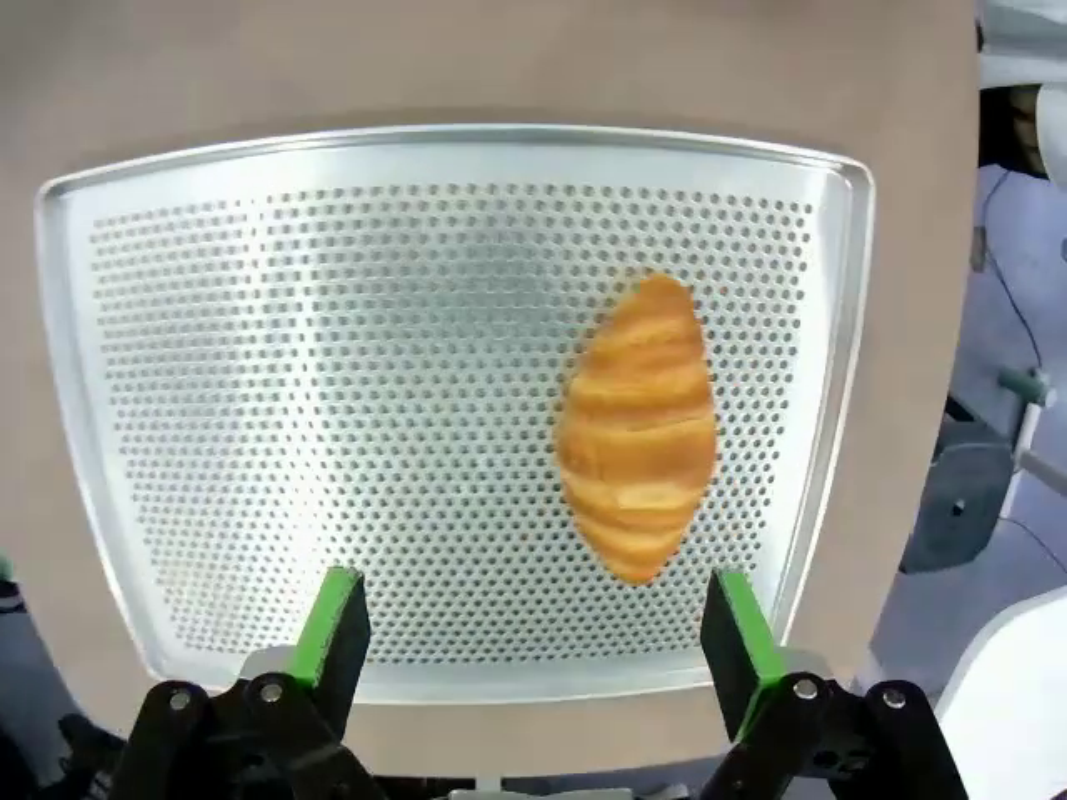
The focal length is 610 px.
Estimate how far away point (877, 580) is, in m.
0.340
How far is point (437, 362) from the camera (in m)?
0.267
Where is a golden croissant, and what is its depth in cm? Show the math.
Position in the image: (636, 432)
Edges: (556, 442), (715, 419)
Size in the image = sqrt((715 - 556)^2 + (442 - 419)^2) = 161 px
True size: about 6.8 cm
Depth = focal length * true size / size in the image = 610 * 6.8 / 161 = 25.8 cm
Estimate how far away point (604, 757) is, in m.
0.375
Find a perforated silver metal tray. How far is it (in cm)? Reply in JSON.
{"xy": [317, 337], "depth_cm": 26.2}
